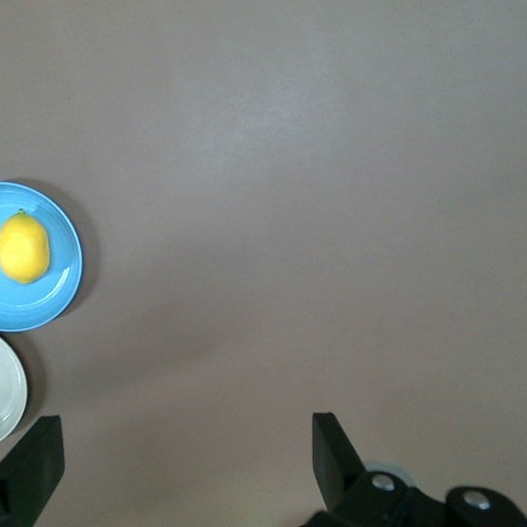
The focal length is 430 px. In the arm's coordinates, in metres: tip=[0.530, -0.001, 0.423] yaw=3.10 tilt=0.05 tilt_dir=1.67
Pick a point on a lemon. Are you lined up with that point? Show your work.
Lemon: pixel (23, 247)
Where the gripper would land: (203, 257)
Offset right in the picture ≈ -0.216 m
Offset up in the picture ≈ 0.024 m
Picture right, in the arm's axes = (cos(yaw), sin(yaw)) = (cos(3.10), sin(3.10)) = (-0.999, 0.042)
Picture up, in the arm's axes = (-sin(yaw), cos(yaw)) = (-0.042, -0.999)
Move = offset right × picture right + offset up × picture up = -0.216 × (-0.999, 0.042) + 0.024 × (-0.042, -0.999) = (0.215, -0.033) m
Target = tip + move = (0.530, -0.001) + (0.215, -0.033) = (0.745, -0.034) m
Length of the move = √(0.215² + (-0.033)²) = 0.218 m
Lined up (within 0.02 m)? 0.218 ≥ 0.02, so no
